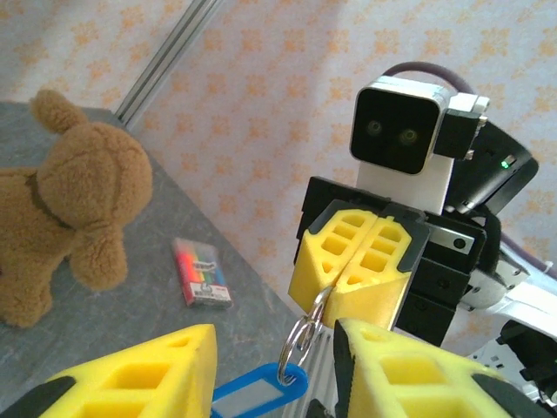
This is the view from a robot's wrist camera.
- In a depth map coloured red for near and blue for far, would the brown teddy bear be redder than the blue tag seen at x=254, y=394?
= no
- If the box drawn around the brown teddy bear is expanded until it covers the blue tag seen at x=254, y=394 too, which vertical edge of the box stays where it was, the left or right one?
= left
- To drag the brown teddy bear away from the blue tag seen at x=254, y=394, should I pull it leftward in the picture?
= yes
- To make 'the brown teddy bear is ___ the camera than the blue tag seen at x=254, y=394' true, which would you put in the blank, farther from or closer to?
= farther from
